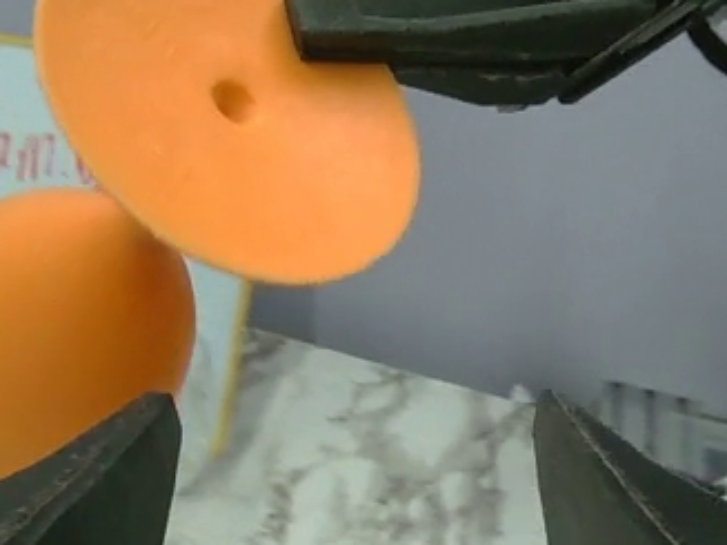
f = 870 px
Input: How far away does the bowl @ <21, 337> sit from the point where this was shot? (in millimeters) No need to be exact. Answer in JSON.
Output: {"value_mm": 199}
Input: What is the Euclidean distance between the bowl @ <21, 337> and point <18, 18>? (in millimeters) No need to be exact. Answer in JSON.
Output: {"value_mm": 637}
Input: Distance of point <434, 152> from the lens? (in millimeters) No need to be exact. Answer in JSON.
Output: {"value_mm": 712}
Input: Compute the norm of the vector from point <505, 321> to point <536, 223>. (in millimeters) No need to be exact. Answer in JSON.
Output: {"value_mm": 102}
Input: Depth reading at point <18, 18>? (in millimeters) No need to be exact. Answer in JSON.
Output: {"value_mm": 754}
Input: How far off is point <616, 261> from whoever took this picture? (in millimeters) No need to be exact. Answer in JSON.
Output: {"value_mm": 719}
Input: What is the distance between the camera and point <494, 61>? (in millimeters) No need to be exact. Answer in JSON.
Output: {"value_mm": 194}
